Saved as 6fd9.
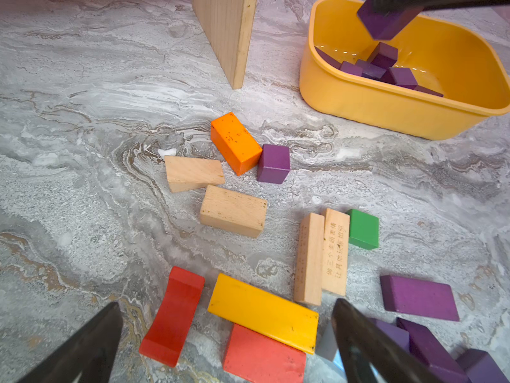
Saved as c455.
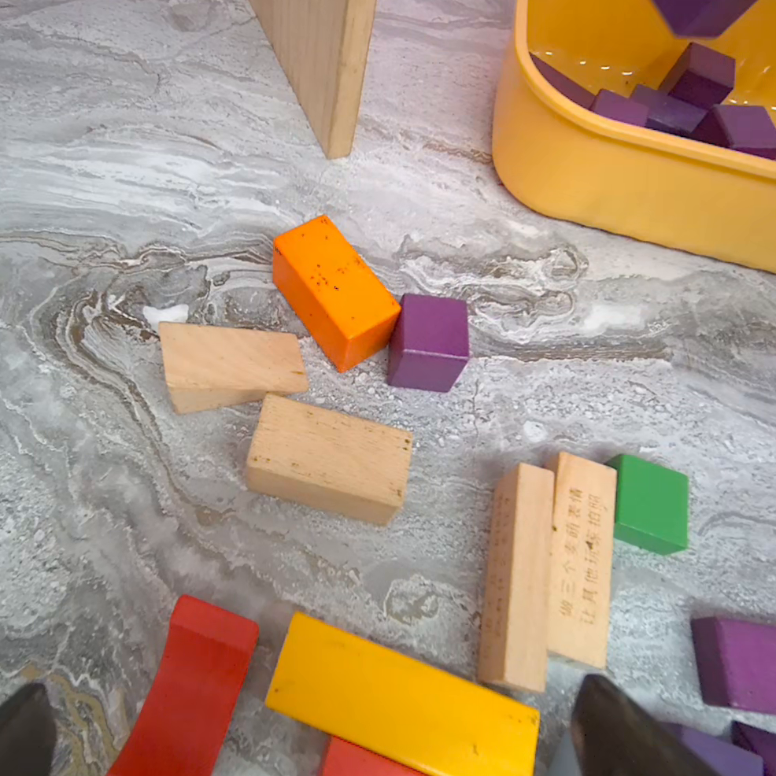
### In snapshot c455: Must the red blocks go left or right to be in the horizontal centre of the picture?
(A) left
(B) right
B

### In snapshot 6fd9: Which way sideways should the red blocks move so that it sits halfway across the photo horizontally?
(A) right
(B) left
A

